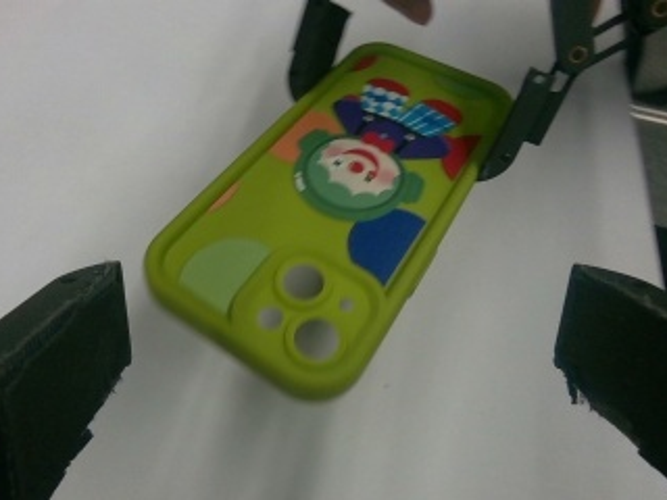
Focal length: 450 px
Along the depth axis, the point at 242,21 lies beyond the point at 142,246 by 0.100 metres.
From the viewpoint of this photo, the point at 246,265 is 0.137 metres away.
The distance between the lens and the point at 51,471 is 0.061 metres.
